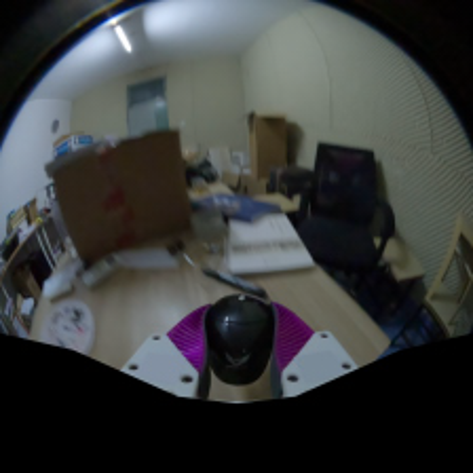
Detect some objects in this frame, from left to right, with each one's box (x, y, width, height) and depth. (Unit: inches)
- cardboard box: [46, 131, 144, 133], 17.3 in
- blue folder: [192, 194, 89, 28], 24.4 in
- clear glass cup: [192, 209, 36, 44], 19.5 in
- white book: [226, 213, 89, 62], 17.1 in
- cardboard box: [241, 175, 27, 21], 92.8 in
- cardboard box: [249, 114, 38, 65], 71.9 in
- black office chair: [266, 165, 49, 61], 65.3 in
- black office chair: [298, 144, 97, 147], 44.3 in

